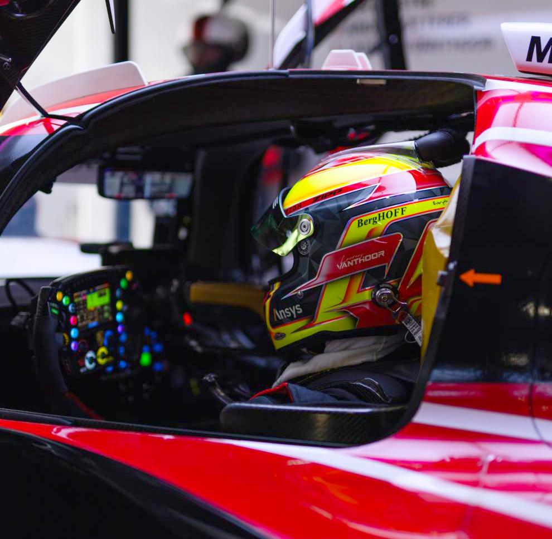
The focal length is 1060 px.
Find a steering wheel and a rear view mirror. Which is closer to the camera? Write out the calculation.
Steering wheel: pixel (89, 333), depth: about 170.8 cm
Rear view mirror: pixel (143, 183), depth: about 210.8 cm
Comparison: 170.8 < 210.8
Answer: steering wheel
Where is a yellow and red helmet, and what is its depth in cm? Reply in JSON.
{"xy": [350, 243], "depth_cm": 137.3}
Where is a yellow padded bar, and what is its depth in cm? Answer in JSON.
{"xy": [228, 295], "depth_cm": 231.7}
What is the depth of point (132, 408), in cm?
188.9
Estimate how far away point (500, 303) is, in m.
1.157
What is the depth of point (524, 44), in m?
1.341
